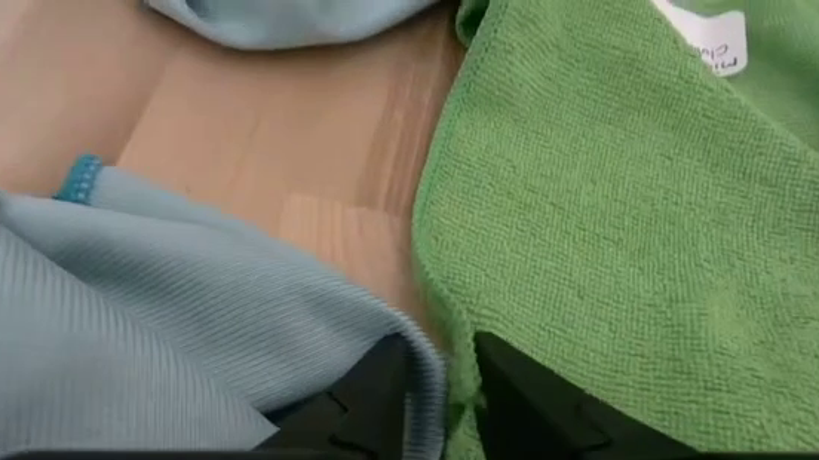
end effector tip to the green cloth at (640,208) distance (cm) = 9
end effector tip to the white tag at (715,34) distance (cm) = 19
